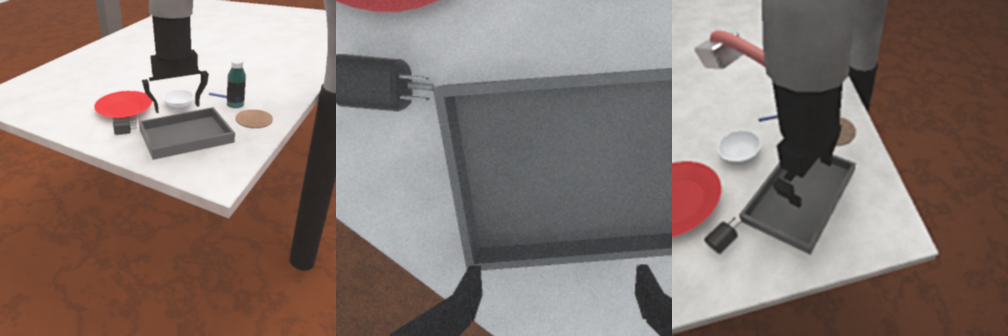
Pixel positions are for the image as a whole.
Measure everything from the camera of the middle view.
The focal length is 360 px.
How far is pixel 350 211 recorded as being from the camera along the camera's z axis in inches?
11.65

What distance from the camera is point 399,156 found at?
0.28m

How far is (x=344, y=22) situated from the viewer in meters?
0.25

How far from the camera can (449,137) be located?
0.24 meters

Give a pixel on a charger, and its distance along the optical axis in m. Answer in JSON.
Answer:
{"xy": [373, 82], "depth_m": 0.231}

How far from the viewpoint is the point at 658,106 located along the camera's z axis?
23.6 centimetres

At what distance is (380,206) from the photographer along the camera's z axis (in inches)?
11.49

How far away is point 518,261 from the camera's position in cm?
26.1

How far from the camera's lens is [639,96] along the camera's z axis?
236 millimetres

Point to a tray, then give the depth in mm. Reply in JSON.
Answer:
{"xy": [590, 165], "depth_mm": 255}
